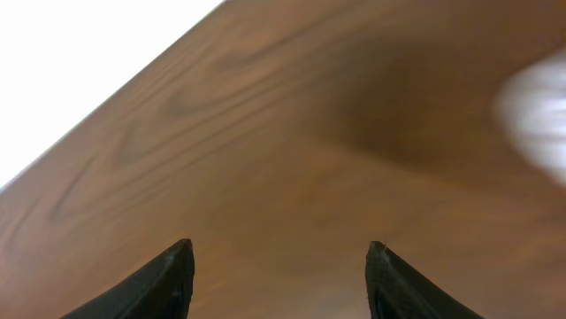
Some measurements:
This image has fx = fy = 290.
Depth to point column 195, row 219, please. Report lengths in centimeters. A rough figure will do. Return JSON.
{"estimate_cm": 26}

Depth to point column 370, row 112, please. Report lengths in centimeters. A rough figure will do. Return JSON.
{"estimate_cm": 21}

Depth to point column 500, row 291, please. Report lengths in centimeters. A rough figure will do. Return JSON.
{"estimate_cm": 16}

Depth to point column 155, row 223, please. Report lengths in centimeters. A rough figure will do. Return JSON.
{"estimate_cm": 28}

